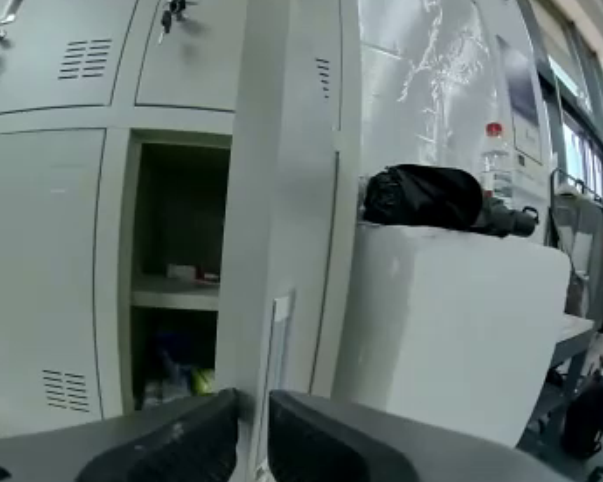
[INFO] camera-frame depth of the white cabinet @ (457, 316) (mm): 365
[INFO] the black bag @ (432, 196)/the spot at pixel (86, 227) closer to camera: spot at pixel (86, 227)
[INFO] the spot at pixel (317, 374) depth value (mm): 341
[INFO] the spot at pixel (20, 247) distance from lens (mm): 217
